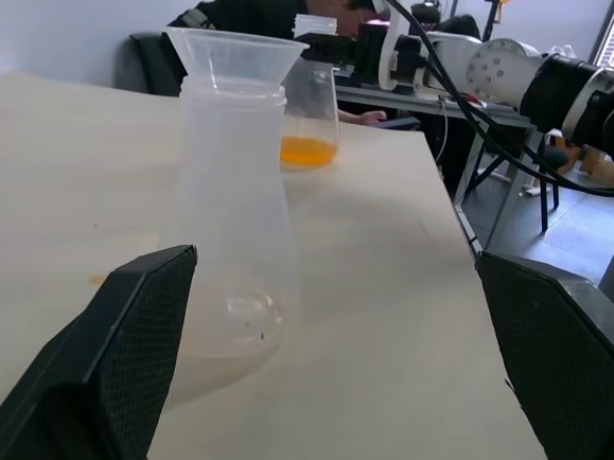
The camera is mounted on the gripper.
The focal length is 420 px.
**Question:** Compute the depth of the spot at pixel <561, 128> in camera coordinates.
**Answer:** 35.5 cm.

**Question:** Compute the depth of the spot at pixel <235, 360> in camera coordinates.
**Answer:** 21.4 cm.

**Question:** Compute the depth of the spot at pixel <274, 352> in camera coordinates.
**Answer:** 22.3 cm.

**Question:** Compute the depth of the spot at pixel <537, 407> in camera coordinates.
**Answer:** 7.5 cm.

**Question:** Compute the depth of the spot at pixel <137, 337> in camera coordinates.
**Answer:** 6.7 cm.

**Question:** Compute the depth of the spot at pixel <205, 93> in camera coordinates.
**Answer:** 15.3 cm.

